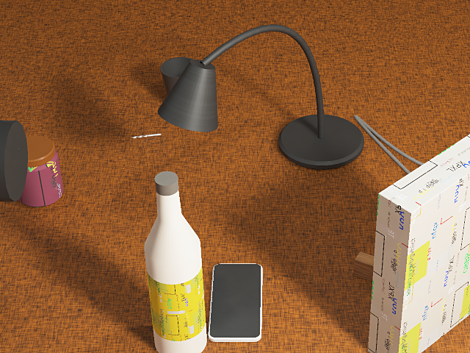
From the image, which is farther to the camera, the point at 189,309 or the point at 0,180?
the point at 189,309

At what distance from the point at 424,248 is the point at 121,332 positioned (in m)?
0.474

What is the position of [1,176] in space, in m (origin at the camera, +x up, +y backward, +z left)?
(0.000, -1.189, 0.259)

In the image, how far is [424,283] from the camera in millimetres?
1431

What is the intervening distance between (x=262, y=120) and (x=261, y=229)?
0.308 meters

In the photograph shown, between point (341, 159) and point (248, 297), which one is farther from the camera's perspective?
point (341, 159)

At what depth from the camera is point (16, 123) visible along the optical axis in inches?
48.29

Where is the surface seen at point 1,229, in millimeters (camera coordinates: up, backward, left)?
(-87, -1768, 385)

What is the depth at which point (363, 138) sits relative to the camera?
1.909 metres

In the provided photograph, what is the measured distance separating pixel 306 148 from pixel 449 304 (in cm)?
46.9

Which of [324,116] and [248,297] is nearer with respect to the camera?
[248,297]

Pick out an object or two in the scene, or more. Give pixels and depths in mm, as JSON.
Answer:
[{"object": "bottle", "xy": [175, 274], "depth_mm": 1425}, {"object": "phone", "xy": [236, 303], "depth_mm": 1603}]

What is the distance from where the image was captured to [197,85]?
1.606 m

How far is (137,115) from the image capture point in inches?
79.34

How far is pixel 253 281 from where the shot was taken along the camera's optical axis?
1.640 metres

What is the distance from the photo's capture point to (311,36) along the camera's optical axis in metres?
2.221

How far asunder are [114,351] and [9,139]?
45.8 centimetres

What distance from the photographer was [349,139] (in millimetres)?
1903
